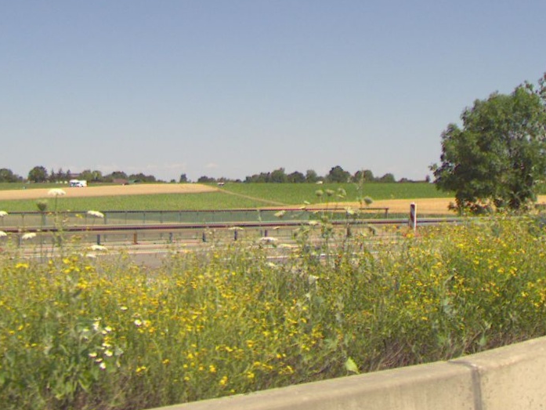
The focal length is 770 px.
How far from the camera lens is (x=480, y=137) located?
3980 cm

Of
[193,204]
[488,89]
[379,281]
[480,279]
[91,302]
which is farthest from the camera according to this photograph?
[488,89]

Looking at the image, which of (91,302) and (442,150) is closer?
(91,302)

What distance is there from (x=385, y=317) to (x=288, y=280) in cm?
53

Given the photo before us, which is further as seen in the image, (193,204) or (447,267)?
(193,204)

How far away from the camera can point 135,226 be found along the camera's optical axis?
24.8 metres

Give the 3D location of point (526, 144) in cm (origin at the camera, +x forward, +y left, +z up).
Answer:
(4048, -1256, 297)

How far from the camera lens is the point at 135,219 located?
2477cm

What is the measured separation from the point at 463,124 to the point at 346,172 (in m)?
36.2

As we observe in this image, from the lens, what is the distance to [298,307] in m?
3.91

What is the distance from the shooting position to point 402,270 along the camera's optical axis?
404 centimetres

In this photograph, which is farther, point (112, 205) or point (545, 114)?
point (545, 114)

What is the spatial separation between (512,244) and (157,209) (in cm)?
2274

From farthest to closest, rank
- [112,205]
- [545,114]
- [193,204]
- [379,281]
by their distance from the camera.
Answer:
[545,114] > [193,204] > [112,205] > [379,281]

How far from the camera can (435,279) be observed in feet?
13.4

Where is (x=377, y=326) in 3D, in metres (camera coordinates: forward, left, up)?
(3.74, -0.48, -0.54)

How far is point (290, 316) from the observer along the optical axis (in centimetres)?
303

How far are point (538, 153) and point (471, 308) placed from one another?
3895 centimetres

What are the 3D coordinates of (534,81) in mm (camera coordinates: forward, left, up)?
(43381, -13886, 6436)

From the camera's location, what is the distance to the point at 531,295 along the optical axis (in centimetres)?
416

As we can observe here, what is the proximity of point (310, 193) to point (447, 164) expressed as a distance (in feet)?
127

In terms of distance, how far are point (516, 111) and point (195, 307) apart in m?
40.4

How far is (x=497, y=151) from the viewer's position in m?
39.3
